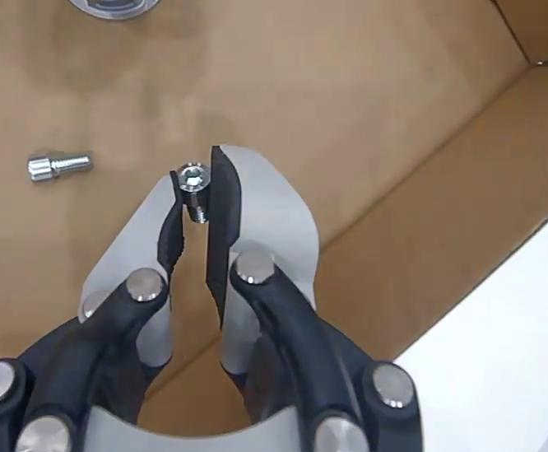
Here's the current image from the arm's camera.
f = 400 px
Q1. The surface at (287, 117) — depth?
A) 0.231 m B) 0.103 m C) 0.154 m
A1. C

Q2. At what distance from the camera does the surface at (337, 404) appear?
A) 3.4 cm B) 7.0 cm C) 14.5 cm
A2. B

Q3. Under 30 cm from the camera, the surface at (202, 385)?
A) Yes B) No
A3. A

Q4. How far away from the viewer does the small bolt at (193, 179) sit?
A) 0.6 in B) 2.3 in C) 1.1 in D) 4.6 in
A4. D

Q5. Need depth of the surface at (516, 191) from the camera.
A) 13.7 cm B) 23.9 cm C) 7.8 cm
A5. A

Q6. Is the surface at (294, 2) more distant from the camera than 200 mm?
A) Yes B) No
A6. B

